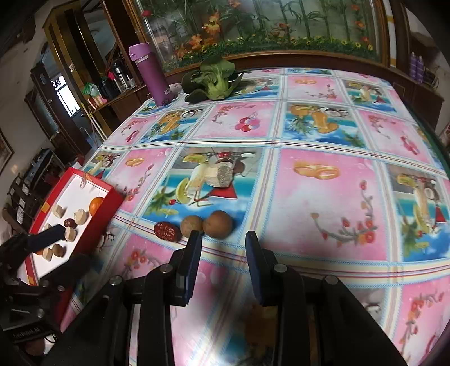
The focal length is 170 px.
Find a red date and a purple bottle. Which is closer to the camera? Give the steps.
Red date: at (167, 230), depth ≈ 15.1 cm
Purple bottle: at (153, 75), depth ≈ 38.0 cm
Depths: 15.1 < 38.0
Closer to the camera: red date
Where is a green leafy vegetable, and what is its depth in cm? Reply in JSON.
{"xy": [213, 80], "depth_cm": 30.6}
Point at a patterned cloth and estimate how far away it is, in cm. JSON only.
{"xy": [323, 197], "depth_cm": 14.5}
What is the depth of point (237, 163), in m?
0.201
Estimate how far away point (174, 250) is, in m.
0.152
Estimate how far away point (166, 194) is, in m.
0.202
